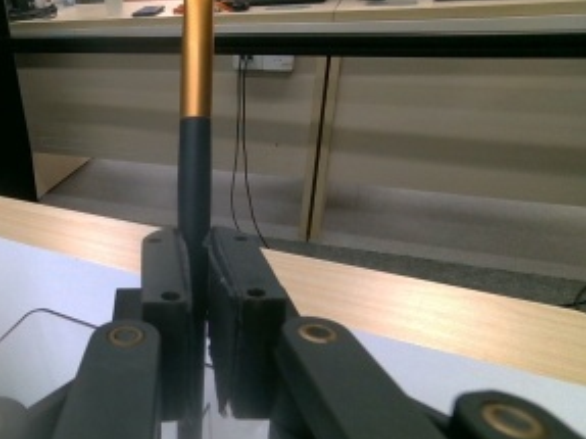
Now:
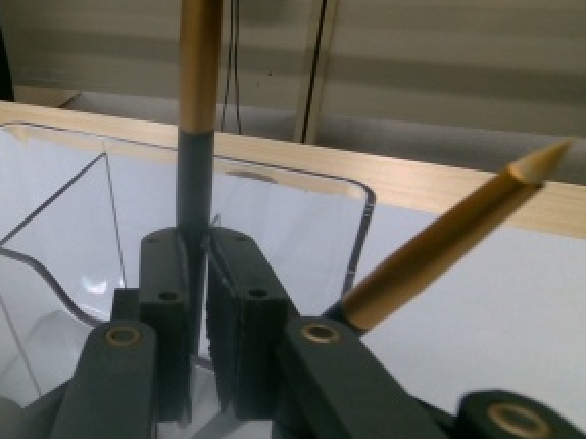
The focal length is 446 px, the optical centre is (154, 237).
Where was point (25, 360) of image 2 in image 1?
out of view
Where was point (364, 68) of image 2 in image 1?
[368, 140]
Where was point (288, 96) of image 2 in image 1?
[296, 166]
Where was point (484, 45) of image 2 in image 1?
[483, 120]
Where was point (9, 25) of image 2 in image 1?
[30, 99]
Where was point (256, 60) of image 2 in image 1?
[263, 132]
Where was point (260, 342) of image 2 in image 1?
on the gripper
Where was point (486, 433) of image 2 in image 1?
on the gripper
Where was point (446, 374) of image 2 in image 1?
out of view
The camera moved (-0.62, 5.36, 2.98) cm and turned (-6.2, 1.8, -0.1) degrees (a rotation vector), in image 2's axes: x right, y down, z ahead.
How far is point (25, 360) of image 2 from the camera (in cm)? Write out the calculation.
Same point in image 1: out of view, so can't triangulate
Depth ≈ 14.0 cm
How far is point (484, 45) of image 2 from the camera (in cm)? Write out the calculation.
Same point in image 1: (483, 120)
Lens distortion: small
Without the rotation = (483, 120) rotated by (6.2, -1.8, 0.1) degrees = (473, 71)
Shift in y = 71 − 45 = 26 px
Pixels from centre = 71 − 237 = -166 px
Depth = (focal length × move down − pixels from centre × move ahead) / shift = (446 × 5.36 − (-166) × 2.98) / 26 = (2390.56 − (-494.68)) / 26 = 2885.24 / 26 = 111.0 cm
